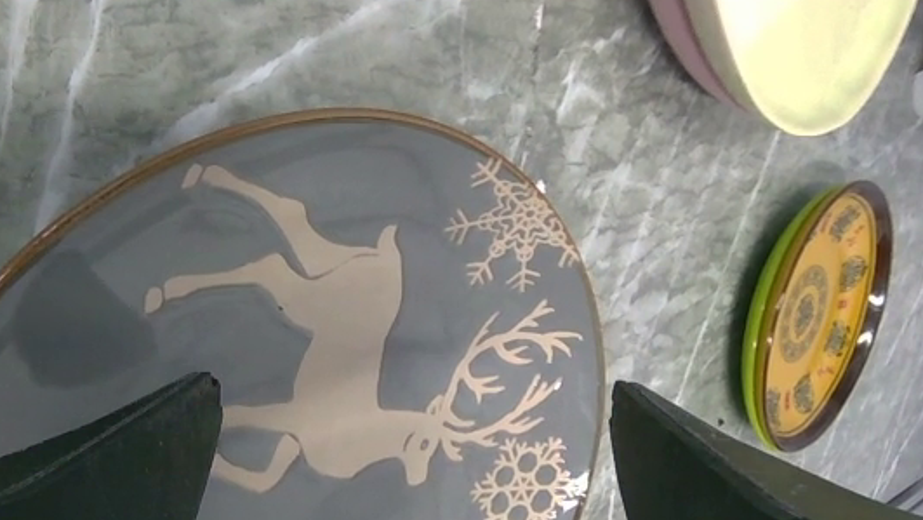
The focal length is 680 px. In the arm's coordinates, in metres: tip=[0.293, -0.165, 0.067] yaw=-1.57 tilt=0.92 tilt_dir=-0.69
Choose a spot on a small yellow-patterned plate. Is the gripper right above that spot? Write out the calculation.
Small yellow-patterned plate: at (828, 294)
Going straight down, the gripper lands at: (309, 347)
Error right in the picture ≈ 0.332 m
Error up in the picture ≈ -0.024 m (measured parallel to the ground, though from here the point appears above the landing spot)
Picture right, in the arm's axes = (cos(yaw), sin(yaw)) = (cos(-1.57), sin(-1.57)) = (0.001, -1.000)
Picture up, in the arm's axes = (-sin(yaw), cos(yaw)) = (1.000, 0.001)
Move = error right × picture right + error up × picture up = 0.332 × (0.001, -1.000) + (-0.024) × (1.000, 0.001) = (-0.024, -0.332) m
Target = tip + move = (0.293, -0.165) + (-0.024, -0.332) = (0.269, -0.497) m
Distance to move = √((-0.024)² + (-0.332)²) = 0.333 m
Lined up (within 0.02 m)? 0.333 ≥ 0.02, so no
